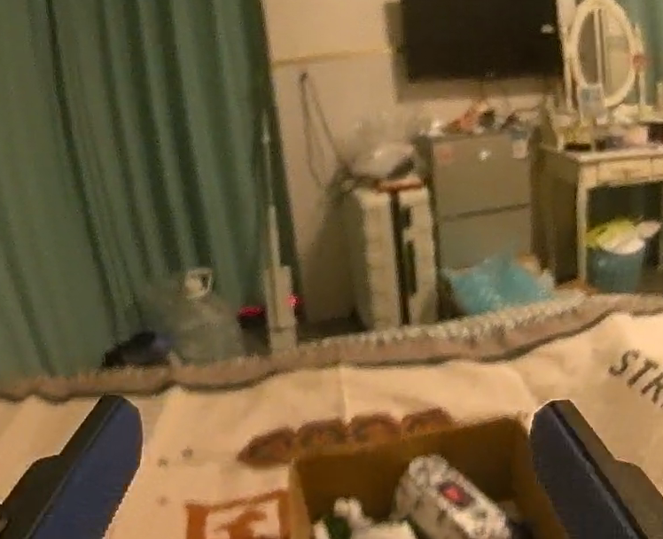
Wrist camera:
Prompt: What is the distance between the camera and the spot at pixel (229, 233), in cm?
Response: Roughly 236.3 cm

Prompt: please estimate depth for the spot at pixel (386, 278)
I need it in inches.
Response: Roughly 78.8 in

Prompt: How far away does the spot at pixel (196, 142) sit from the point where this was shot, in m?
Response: Roughly 2.195 m

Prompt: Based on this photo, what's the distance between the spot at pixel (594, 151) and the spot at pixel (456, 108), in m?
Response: Roughly 0.609 m

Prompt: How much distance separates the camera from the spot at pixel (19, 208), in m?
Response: Roughly 1.624 m

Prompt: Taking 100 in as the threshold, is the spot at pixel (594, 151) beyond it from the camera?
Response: Nope

